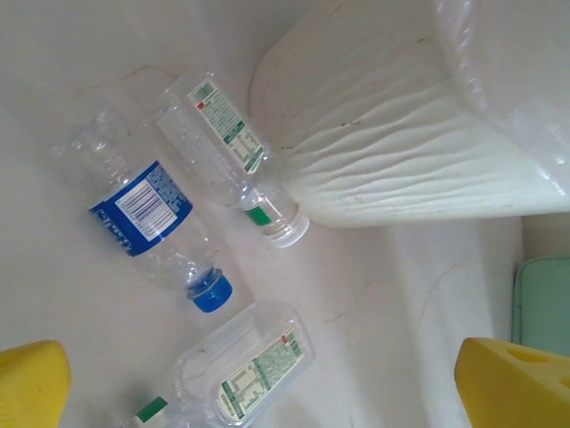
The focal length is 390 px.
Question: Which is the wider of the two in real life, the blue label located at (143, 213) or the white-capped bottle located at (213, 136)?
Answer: the white-capped bottle

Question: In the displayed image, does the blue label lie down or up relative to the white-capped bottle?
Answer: down

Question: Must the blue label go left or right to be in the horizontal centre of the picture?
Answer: right

